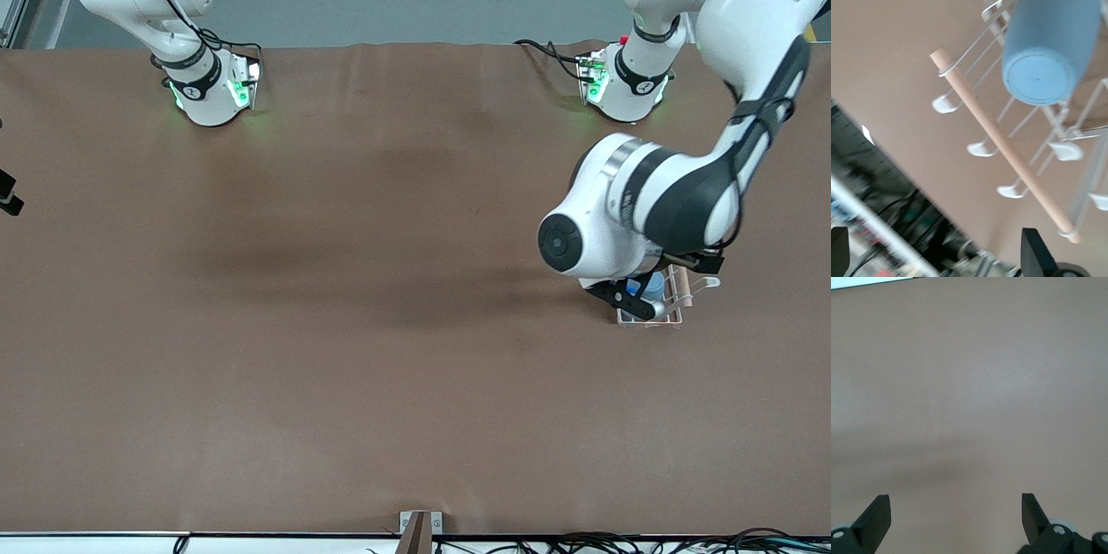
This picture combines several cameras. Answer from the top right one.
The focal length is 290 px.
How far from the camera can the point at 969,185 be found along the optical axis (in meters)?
0.760

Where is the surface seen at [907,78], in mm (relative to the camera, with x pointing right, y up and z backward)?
(-124, 120, -573)

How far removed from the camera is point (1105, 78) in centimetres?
36.3

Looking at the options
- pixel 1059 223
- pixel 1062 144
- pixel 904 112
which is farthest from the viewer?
pixel 904 112

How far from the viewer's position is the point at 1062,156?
0.263 meters

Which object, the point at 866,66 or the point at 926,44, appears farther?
the point at 866,66

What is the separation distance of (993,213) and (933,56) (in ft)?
2.125

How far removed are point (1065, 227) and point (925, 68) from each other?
354 millimetres

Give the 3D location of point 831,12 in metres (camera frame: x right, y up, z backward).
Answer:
(-0.267, 0.244, -0.544)

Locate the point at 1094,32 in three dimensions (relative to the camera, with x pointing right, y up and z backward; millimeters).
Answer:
(91, 77, -215)

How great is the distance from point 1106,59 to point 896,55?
359mm

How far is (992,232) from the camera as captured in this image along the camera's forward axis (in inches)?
35.64

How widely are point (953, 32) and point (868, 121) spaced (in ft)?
1.512

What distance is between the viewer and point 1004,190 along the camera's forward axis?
0.366 meters

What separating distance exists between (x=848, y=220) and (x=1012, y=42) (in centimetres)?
222.3

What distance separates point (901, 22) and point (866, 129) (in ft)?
1.484

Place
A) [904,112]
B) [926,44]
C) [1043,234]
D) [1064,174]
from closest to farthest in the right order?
[926,44] → [1064,174] → [904,112] → [1043,234]

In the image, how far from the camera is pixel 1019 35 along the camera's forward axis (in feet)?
0.676

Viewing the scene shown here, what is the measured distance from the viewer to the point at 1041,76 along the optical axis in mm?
204

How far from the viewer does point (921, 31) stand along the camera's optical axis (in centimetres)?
46.5

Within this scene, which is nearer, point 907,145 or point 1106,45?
point 1106,45

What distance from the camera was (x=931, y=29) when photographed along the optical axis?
45.1cm

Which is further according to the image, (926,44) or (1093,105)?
(926,44)
